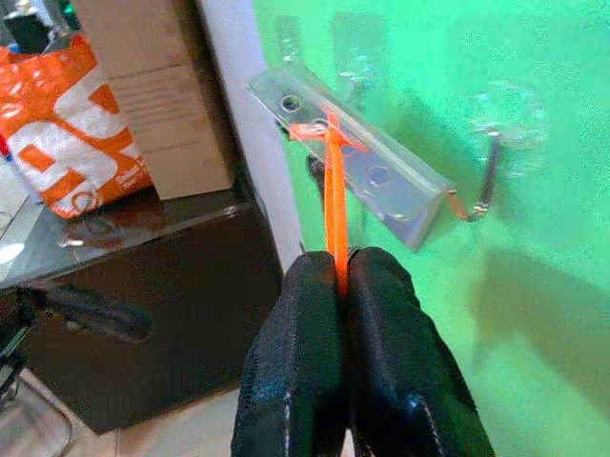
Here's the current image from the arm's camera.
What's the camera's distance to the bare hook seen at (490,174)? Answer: I'd estimate 117 mm.
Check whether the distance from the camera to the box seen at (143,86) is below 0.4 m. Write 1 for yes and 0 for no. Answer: 0
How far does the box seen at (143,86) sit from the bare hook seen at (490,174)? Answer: It's about 773 mm.
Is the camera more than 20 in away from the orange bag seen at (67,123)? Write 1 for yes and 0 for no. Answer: 1
